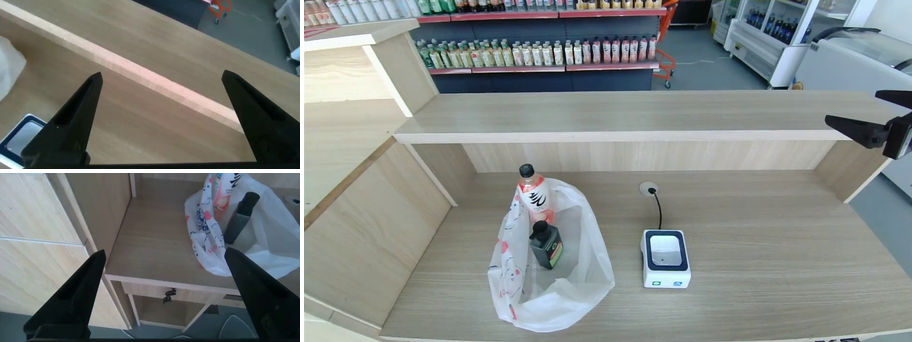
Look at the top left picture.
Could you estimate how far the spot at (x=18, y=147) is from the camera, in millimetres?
Roughly 332 millimetres from the viewpoint.
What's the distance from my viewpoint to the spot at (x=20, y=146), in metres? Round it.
That's 0.33 metres.
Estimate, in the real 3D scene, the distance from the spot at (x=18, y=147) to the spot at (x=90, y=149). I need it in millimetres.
It comes to 158 millimetres.
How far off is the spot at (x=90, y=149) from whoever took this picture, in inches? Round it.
Its depth is about 17 inches.
